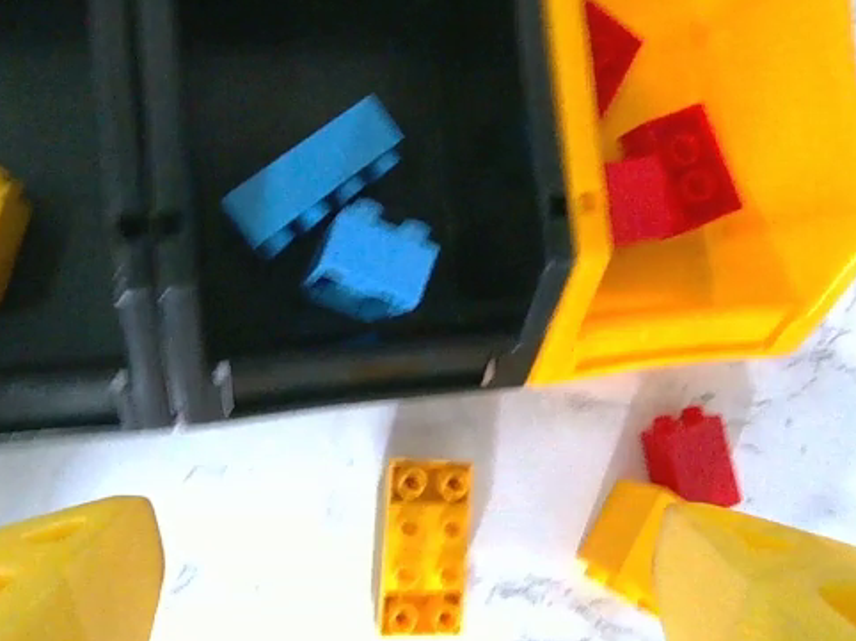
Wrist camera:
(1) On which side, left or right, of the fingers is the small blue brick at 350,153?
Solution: left
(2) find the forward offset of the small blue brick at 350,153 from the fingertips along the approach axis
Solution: approximately 0.167 metres
